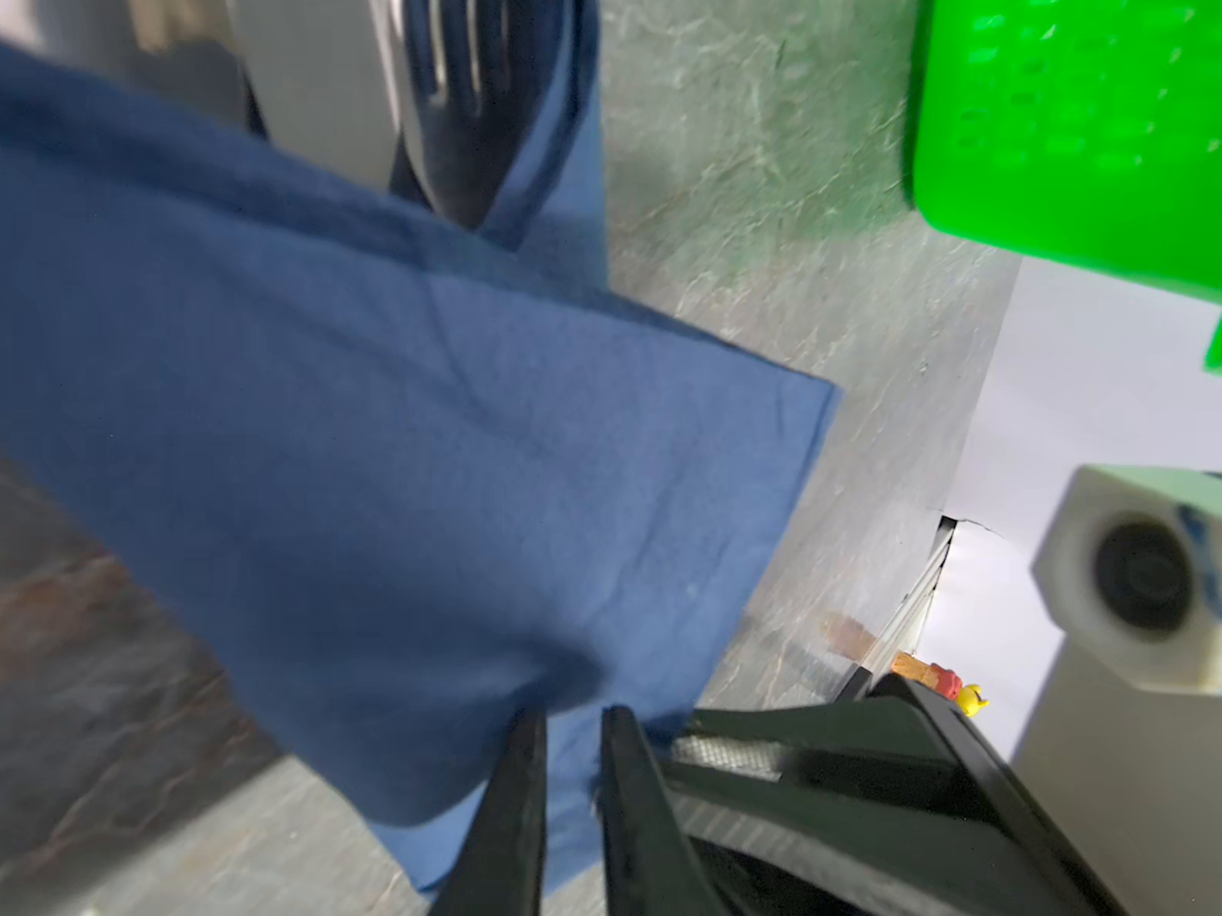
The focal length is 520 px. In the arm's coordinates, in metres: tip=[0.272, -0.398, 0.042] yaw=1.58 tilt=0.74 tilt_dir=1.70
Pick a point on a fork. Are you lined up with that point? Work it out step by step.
Fork: at (455, 85)
Going straight down, the gripper lands at: (476, 662)
Gap right in the image ≈ 0.001 m
Gap up in the image ≈ 0.098 m
Image right, in the arm's axes = (cos(yaw), sin(yaw)) = (cos(1.58), sin(1.58)) = (-0.009, 1.000)
Image up, in the arm's axes = (-sin(yaw), cos(yaw)) = (-1.000, -0.009)
Move = gap right × image right + gap up × image up = 0.001 × (-0.009, 1.000) + 0.098 × (-1.000, -0.009) = (-0.098, 0.000) m
Target = tip + move = (0.272, -0.398) + (-0.098, 0.000) = (0.174, -0.398) m
Length of the move = √((-0.098)² + 0.000²) = 0.098 m
Lined up (within 0.02 m)? 0.098 ≥ 0.02, so no
